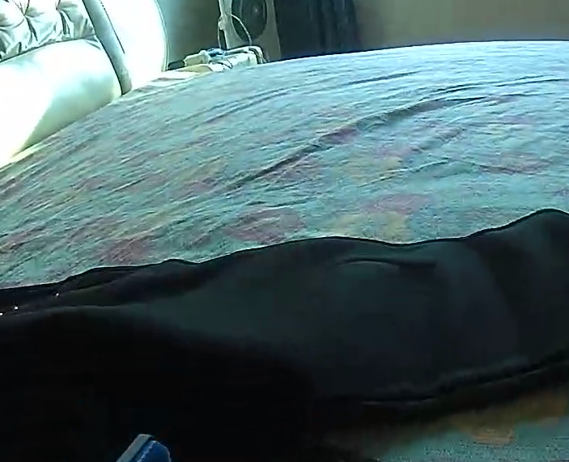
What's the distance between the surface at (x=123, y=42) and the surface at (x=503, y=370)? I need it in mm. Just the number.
1771
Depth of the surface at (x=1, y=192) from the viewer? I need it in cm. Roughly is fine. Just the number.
94
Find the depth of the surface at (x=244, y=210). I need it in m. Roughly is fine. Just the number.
0.52
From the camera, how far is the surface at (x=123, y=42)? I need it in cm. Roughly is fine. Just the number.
167
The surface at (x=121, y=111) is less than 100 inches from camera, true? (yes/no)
Yes.
